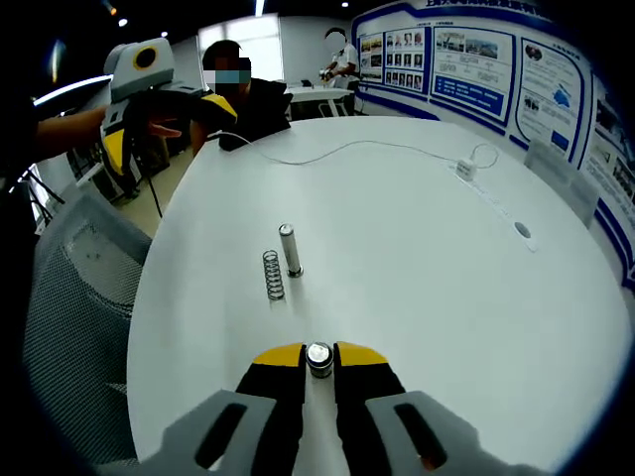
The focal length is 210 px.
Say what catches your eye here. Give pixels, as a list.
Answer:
- mesh chair (69,297)

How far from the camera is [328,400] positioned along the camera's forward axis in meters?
0.123

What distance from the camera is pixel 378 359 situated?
0.081m

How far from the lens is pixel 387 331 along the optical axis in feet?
0.522

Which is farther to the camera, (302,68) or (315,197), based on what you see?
(302,68)

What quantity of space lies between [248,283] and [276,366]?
135 millimetres

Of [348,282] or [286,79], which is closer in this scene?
[348,282]

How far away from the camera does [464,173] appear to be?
0.328 meters

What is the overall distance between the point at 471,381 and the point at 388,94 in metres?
3.828

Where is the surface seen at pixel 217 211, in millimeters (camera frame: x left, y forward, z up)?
(156, 287, 51)

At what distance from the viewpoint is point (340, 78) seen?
1.993 m

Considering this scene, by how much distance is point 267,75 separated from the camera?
10.172ft

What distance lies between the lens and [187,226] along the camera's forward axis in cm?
26.8

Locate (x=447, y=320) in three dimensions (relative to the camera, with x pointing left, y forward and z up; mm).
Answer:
(-117, 159, -70)

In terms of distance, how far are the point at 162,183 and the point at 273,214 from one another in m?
3.046

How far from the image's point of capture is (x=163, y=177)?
241.8 cm

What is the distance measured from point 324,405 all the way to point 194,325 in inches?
5.40

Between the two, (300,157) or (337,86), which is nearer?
(300,157)
